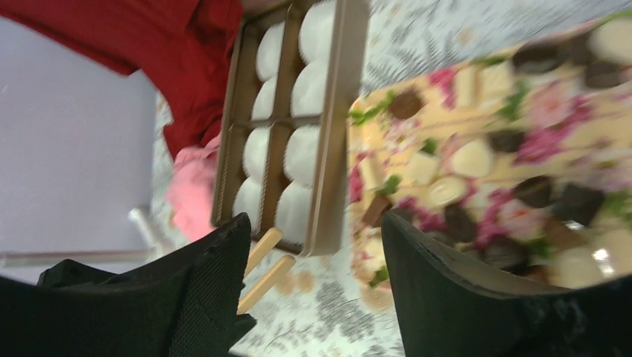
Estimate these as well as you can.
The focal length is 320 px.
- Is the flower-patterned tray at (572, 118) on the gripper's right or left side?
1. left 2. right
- 2. right
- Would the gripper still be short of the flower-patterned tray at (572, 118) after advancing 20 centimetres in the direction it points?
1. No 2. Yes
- 1. No
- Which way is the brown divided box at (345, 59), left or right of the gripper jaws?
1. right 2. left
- 1. right
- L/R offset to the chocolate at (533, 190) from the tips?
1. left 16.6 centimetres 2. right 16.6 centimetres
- 2. right 16.6 centimetres
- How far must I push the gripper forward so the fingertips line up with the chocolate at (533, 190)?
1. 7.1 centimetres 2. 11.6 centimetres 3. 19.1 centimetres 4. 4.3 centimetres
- 1. 7.1 centimetres
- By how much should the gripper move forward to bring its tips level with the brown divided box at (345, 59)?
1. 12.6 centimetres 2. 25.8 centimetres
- 2. 25.8 centimetres
